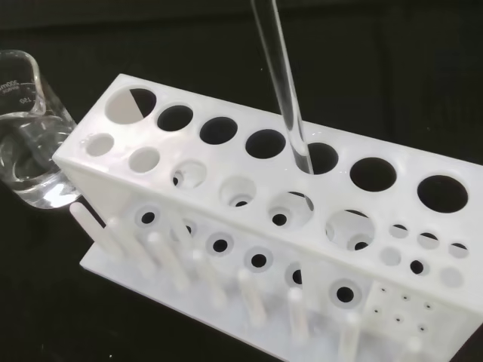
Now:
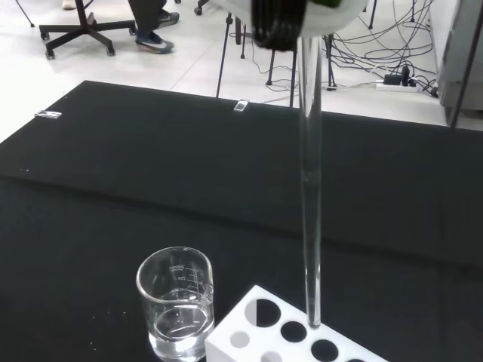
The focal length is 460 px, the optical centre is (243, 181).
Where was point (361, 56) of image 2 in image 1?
out of view
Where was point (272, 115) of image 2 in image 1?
out of view
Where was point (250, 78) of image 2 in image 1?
out of view
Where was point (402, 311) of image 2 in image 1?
[333, 77]
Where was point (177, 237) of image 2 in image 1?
[41, 61]
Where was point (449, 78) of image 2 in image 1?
out of view
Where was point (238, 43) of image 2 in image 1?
out of view
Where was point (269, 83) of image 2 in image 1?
out of view
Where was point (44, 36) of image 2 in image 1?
out of view
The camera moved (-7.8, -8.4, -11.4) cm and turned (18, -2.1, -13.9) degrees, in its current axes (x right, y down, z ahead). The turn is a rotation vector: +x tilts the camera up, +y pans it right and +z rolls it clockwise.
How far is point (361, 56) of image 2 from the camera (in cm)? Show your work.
In image 1: out of view, so can't triangulate
Estimated depth ~ 305.2 cm
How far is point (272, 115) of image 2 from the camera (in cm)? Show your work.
In image 1: out of view, so can't triangulate
Estimated depth ~ 84.5 cm
